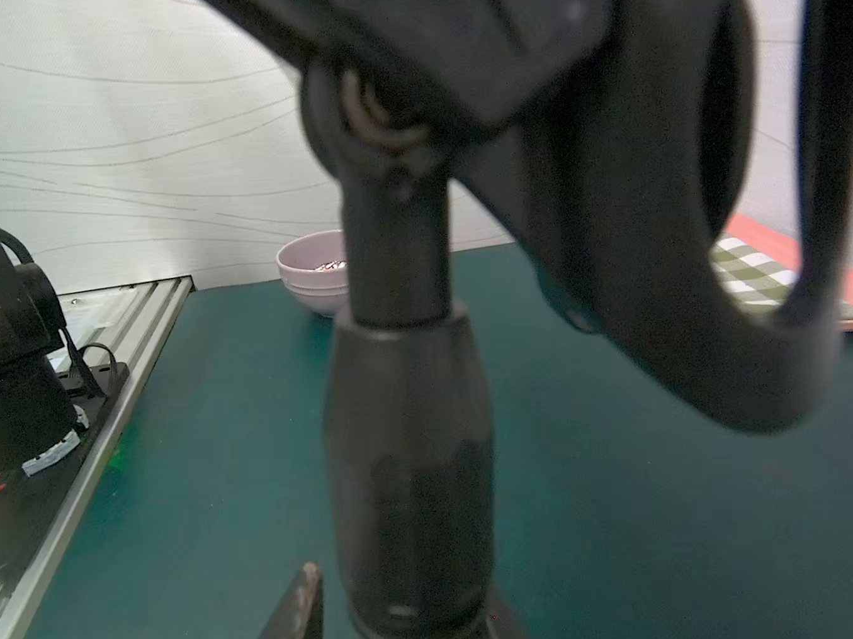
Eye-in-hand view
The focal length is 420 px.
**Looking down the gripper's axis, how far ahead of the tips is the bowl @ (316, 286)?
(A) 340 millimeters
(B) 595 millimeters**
(A) 340 millimeters

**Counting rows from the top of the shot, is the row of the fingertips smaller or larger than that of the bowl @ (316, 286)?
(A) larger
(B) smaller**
(A) larger

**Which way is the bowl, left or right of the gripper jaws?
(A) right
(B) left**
(B) left

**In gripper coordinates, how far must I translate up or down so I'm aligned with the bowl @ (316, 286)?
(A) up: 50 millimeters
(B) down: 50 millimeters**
(B) down: 50 millimeters

